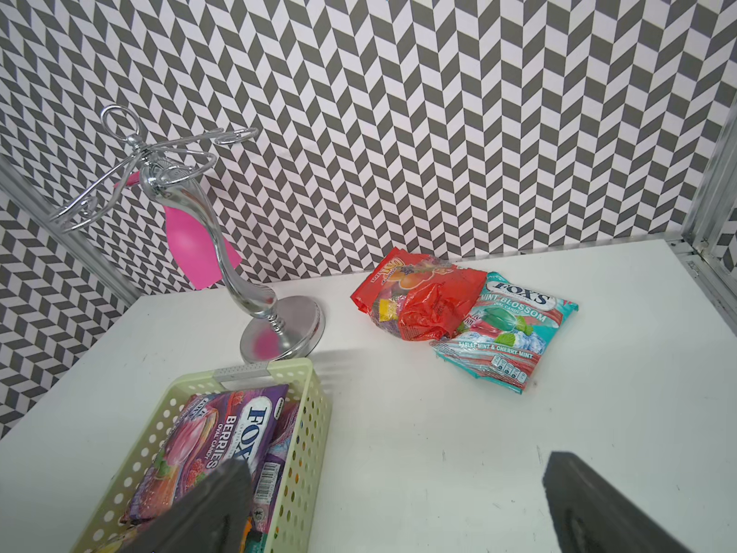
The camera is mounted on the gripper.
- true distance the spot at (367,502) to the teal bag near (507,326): 10.1 in.
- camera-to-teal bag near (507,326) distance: 15.6 in.
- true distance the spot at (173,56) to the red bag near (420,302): 18.2 in.
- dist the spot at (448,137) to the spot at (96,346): 31.3 in.
